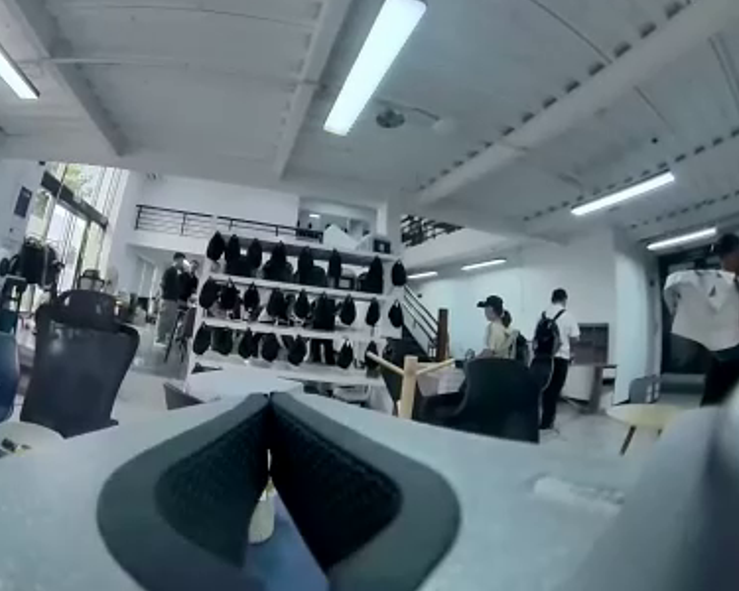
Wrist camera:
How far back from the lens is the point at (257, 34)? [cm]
Roughly 137.0 centimeters.

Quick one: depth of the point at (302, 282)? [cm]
The camera is 284.3 centimeters from the point at (302, 282).

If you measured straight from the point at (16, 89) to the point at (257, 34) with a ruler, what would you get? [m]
It's about 1.908 meters.

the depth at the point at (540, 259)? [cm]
Roughly 560.4 centimeters from the viewpoint.

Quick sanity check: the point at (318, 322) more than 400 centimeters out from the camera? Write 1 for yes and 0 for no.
0

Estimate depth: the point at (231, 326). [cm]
The point at (231, 326) sits about 246.6 centimeters away.

